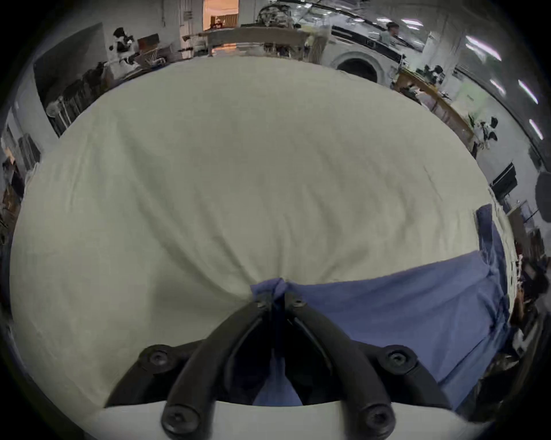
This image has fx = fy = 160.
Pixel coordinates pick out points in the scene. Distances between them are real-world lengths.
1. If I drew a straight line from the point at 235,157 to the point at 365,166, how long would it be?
~14.7 cm
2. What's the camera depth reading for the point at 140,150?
Maybe 13.5 cm.
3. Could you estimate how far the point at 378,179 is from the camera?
Depth: 16.7 cm.
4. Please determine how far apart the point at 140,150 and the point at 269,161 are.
Estimated: 15.2 cm.
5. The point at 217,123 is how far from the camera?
Roughly 16.3 cm from the viewpoint.
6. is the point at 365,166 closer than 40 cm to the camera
yes
